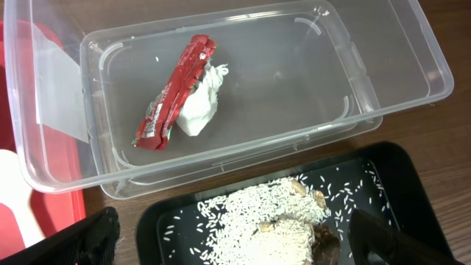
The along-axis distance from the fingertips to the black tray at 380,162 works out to six inches.
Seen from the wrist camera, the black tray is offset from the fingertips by six inches to the right.
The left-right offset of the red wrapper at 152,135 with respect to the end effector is three inches to the left.
